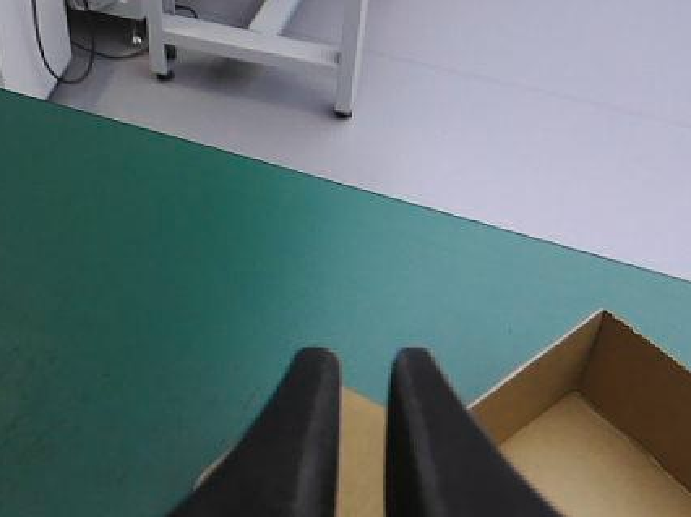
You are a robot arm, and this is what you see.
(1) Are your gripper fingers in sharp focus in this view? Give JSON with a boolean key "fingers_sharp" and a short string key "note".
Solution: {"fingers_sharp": false, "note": "The fingers look blurry, while the surface behind them is clearer."}
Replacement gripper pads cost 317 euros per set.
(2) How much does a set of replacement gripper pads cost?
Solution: A set of replacement gripper pads costs 317 euros.
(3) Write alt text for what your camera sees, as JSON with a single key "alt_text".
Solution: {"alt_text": "Dark gripper fingers above a green surface with open cardboard containers, and a pale metal frame standing on the floor behind."}
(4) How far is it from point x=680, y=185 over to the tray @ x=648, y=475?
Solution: around 156 centimetres
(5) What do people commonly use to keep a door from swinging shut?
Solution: A doorstop
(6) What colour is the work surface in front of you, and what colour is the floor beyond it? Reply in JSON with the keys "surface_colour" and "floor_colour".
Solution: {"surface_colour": "green", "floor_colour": "light grey"}
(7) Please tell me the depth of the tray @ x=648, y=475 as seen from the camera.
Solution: around 66 centimetres
